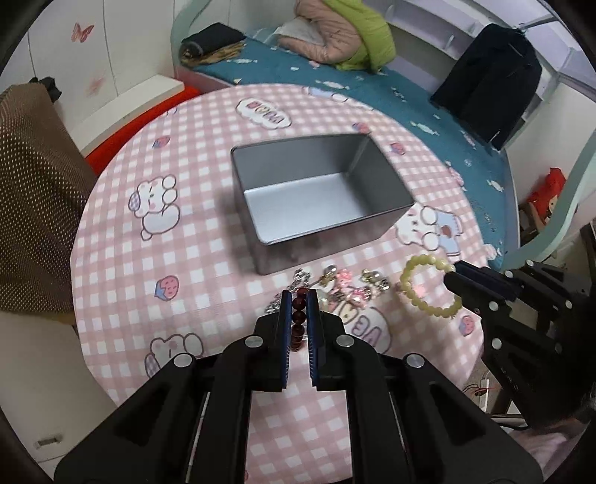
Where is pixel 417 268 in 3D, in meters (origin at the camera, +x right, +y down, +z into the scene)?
(0.135, 0.033, 0.235)

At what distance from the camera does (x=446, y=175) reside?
1.062ft

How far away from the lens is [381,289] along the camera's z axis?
216 millimetres

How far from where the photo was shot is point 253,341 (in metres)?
0.074

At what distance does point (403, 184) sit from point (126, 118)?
1.101 m

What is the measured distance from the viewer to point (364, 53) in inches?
37.30

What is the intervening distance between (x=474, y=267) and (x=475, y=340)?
0.162 metres

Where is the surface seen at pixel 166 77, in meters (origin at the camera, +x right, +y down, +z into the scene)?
(-0.702, -0.859, 0.836)

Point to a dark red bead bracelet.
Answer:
(298, 318)

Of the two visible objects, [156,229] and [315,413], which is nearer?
[315,413]

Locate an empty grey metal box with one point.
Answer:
[320,201]

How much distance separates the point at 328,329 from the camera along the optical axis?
8.6 cm

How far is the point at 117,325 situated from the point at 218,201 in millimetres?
165

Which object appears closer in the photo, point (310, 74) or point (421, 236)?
point (421, 236)

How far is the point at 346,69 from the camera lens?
105.8 centimetres

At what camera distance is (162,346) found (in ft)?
0.513

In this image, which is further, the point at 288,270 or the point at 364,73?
the point at 364,73

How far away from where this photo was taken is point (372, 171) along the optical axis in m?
0.229

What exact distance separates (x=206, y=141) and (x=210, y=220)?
0.122m
